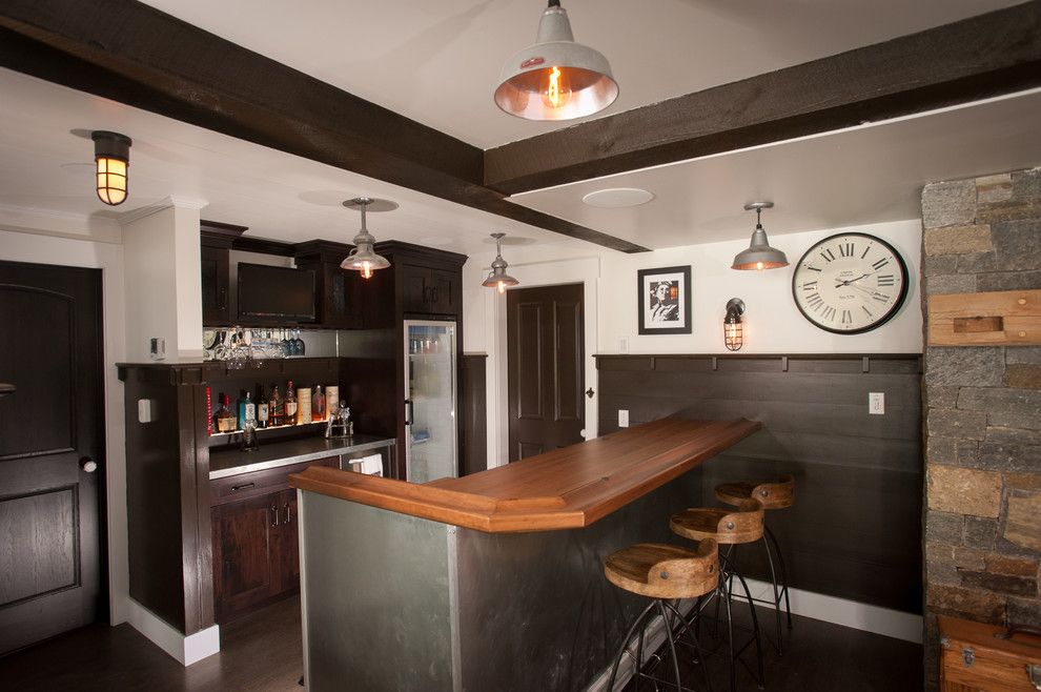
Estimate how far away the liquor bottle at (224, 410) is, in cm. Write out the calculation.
Endpoints: (221, 392), (227, 432)
Physical size ~ 27.1 cm
Size in pixels = sqrt((227 - 221)**2 + (432 - 392)**2) = 40 px
Focal length ~ 580 px
Distance = focal length * physical size / size in pixels = 580 * 27.1 / 40 = 392.9 cm
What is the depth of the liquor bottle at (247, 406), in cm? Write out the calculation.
Endpoints: (246, 390), (246, 426)
Physical size ~ 24.5 cm
Size in pixels = 426 - 390 = 36 px
Distance = focal length * physical size / size in pixels = 580 * 24.5 / 36 = 394.7 cm
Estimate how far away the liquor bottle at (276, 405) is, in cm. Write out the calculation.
Endpoints: (276, 385), (276, 426)
Physical size ~ 29.8 cm
Size in pixels = 426 - 385 = 41 px
Distance = focal length * physical size / size in pixels = 580 * 29.8 / 41 = 421.6 cm
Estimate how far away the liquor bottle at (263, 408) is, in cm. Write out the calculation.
Endpoints: (262, 384), (263, 427)
Physical size ~ 30.2 cm
Size in pixels = sqrt((263 - 262)**2 + (427 - 384)**2) = 43 px
Distance = focal length * physical size / size in pixels = 580 * 30.2 / 43 = 407.3 cm
